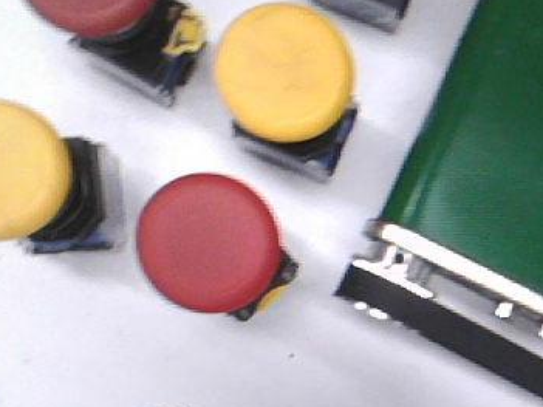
Prompt: Is the red button at (209,234) more than 8 cm in width? Format: JSON
Response: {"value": false}

Prompt: Distance of the red button at (209,234) from the lens (centimetres)? A rough figure will do. Format: JSON
Response: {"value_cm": 20}

